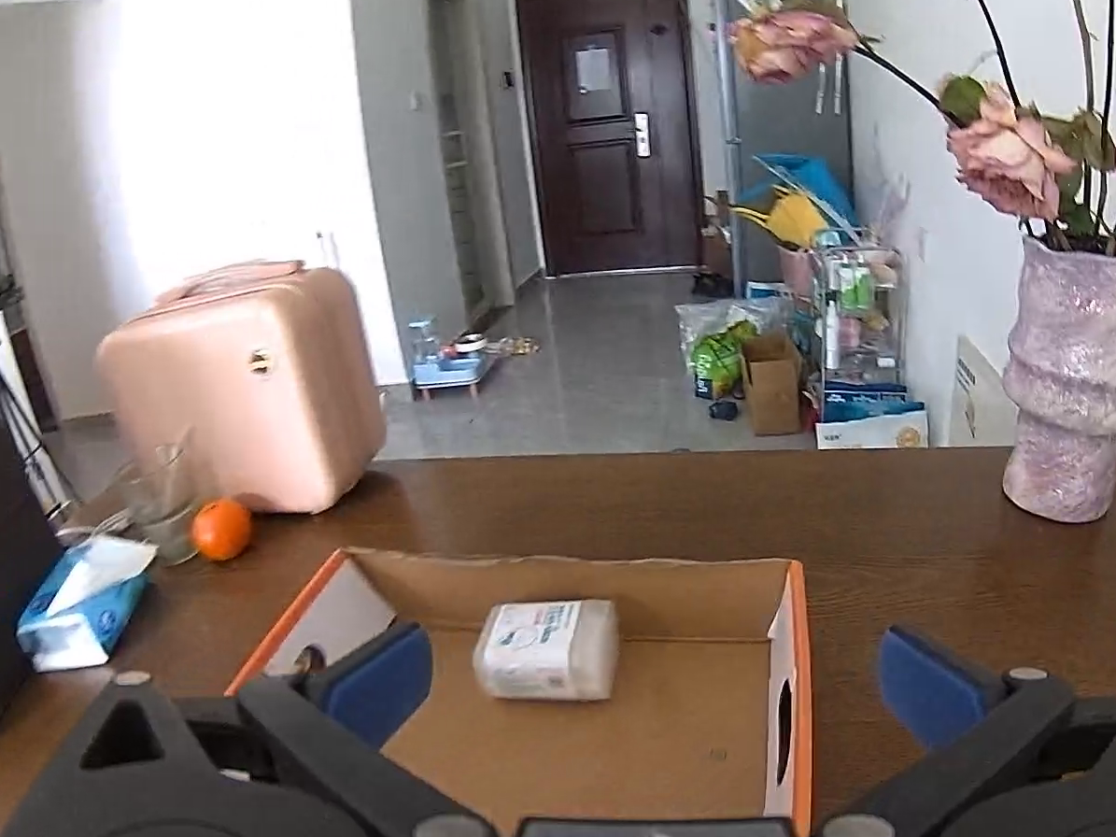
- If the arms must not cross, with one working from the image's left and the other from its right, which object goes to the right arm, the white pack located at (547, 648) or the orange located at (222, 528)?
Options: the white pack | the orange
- the white pack
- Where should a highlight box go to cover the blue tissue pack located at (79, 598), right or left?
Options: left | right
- left
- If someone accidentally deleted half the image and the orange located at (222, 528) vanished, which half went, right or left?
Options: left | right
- left
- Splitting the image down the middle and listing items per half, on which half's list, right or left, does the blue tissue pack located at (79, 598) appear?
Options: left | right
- left
